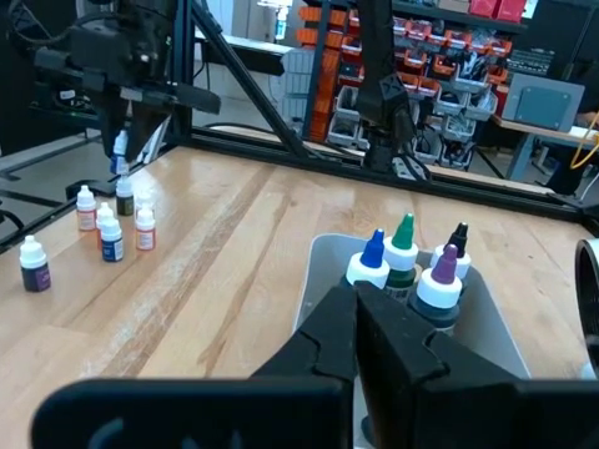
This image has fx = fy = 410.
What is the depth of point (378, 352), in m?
0.080
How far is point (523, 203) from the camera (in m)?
0.697
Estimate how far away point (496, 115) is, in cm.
211.2
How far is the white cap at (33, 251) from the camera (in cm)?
33.1
